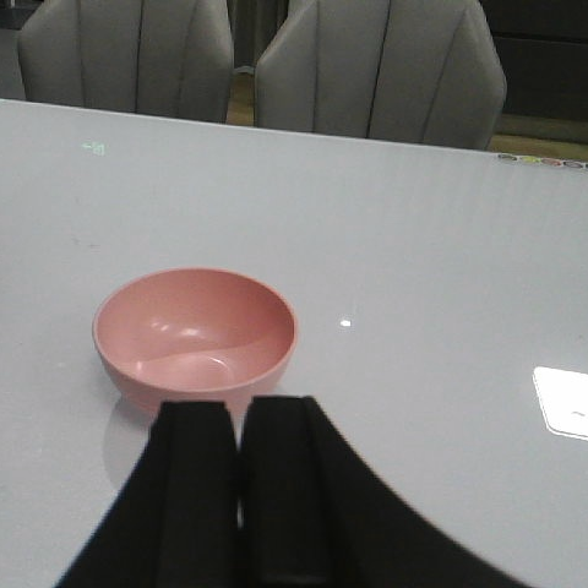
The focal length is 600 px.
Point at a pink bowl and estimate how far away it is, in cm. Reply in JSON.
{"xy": [191, 333], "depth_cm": 45.3}
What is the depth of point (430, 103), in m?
1.212
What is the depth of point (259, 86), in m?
1.202
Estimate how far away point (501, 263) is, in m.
0.596
